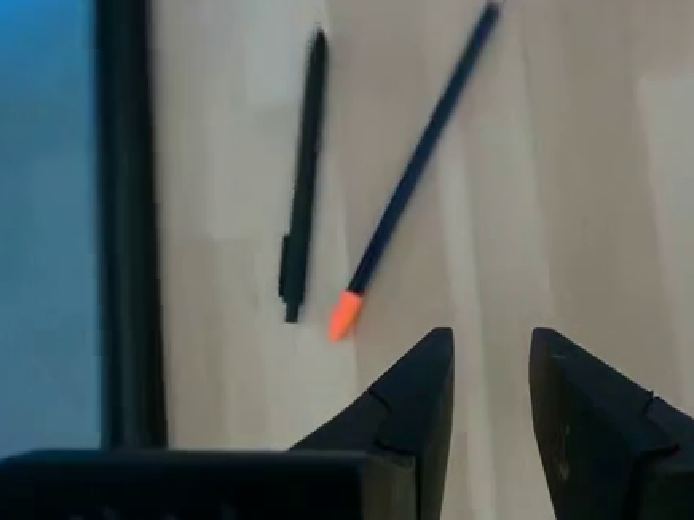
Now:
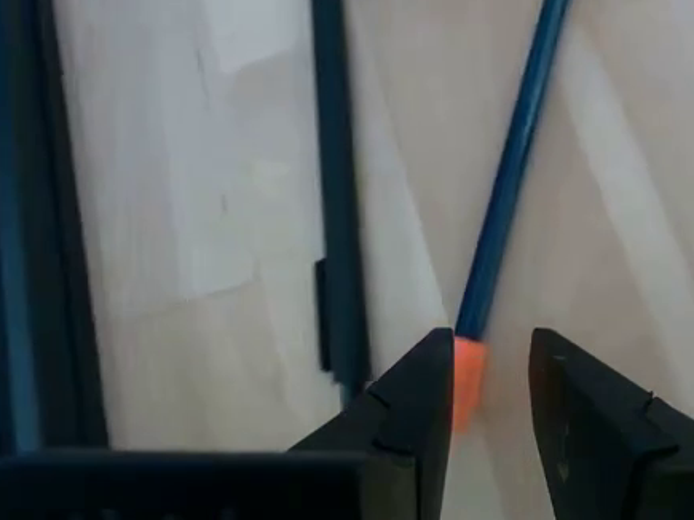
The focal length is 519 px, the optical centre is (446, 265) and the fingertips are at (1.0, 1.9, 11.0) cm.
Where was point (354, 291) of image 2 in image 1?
[302, 251]
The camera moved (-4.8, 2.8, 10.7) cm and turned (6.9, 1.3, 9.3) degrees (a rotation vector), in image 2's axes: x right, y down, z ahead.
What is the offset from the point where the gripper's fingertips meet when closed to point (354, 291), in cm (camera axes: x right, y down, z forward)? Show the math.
Match in image 1: (302, 251)
Lens distortion: small
Corrected for the turn = (302, 251) rotated by (-6.9, -1.3, -9.3) degrees = (293, 338)
Disparity in x = 293 - 354 = -61 px
Pixels from centre = 293 - 446 = -153 px
Depth = (focal length * move right - pixels from centre * move ahead) / disparity = (519 * (-4.8) - (-153) * 10.7) / (-61) = (-2491.2 - (-1637.1)) / (-61) = -854.1 / (-61) = 14.0 cm
Right of the camera = (x - centre x) * depth / focal length = (354 - 446) * 14.0 / 519 = -2.5 cm
Down from the camera = (y - centre y) * depth / focal length = (291 - 265) * 14.0 / 519 = 0.7 cm
From the fingertips = (right, down, depth) - fingertips = (-2.5, 0.7, 14.0) - (1.0, 1.9, 11.0) = (-3.5, -1.2, 3.0) cm
Would closing now pinch that exact spot? no
